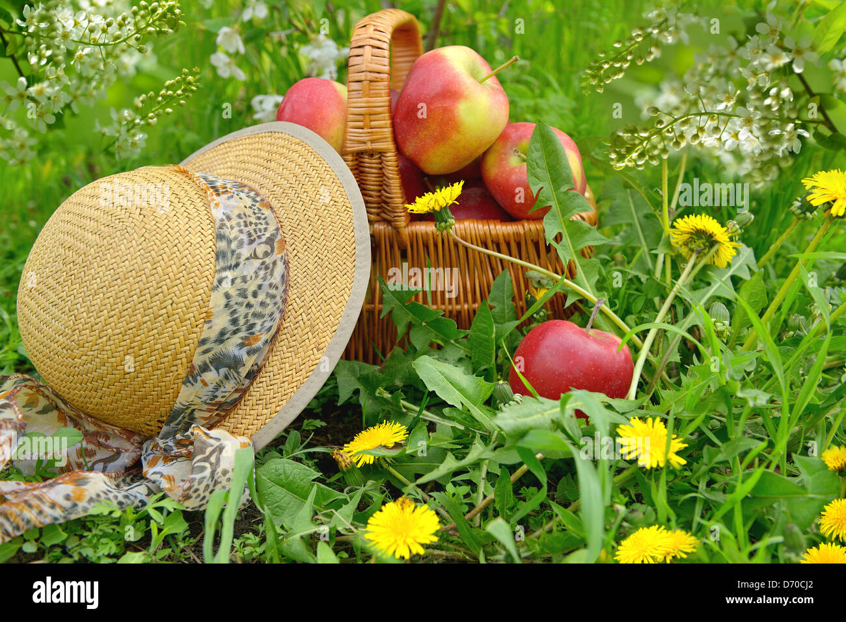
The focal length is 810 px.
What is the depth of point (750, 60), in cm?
55.8
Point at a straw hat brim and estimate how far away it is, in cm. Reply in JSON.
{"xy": [312, 261], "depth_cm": 51.6}
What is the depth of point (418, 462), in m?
0.47
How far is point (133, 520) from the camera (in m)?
0.45
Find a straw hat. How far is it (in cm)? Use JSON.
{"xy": [168, 275], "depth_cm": 45.7}
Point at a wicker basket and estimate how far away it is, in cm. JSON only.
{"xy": [386, 199], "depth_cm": 54.8}
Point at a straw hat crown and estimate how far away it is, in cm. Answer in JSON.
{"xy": [119, 293], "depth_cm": 45.3}
